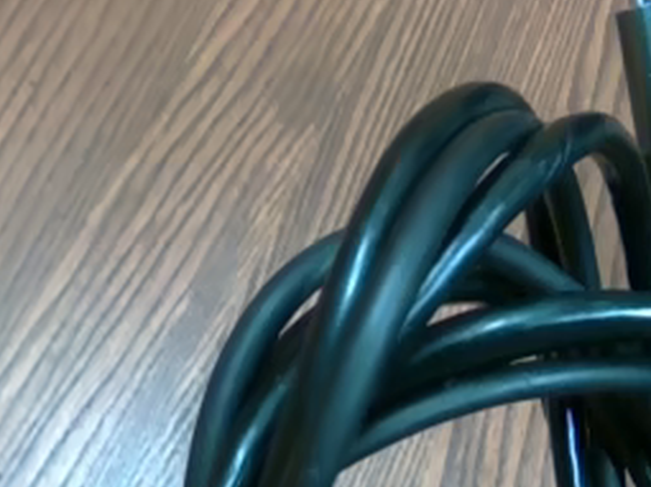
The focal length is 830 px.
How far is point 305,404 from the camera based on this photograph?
0.249 feet

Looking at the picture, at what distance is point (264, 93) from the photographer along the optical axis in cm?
37.8

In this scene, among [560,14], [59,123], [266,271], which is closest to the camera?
[266,271]

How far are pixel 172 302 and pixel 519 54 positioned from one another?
20.0 centimetres

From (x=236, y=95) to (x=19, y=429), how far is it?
0.173 meters

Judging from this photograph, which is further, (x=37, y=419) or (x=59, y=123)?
(x=59, y=123)

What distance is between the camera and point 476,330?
0.089 meters

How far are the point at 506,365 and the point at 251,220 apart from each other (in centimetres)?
25.9

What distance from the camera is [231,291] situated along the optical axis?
32.9 cm

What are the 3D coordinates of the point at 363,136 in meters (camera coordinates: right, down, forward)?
(0.015, -0.046, 0.371)

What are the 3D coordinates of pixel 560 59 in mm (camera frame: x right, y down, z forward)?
(107, -84, 401)

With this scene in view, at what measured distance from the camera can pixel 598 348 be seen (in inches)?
3.75

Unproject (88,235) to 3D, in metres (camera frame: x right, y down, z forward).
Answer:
(-0.098, -0.003, 0.336)

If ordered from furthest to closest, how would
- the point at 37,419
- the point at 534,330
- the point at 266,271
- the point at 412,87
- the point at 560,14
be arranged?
the point at 560,14, the point at 412,87, the point at 266,271, the point at 37,419, the point at 534,330

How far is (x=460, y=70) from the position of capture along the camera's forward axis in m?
0.393

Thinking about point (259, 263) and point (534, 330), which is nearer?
point (534, 330)

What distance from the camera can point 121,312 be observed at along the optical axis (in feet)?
1.053

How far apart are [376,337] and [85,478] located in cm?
24.4

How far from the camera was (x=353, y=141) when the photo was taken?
14.54 inches

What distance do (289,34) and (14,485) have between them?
235mm

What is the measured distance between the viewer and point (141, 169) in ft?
1.158

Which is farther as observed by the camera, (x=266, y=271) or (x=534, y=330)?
(x=266, y=271)

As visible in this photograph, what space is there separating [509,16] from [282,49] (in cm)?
11.0
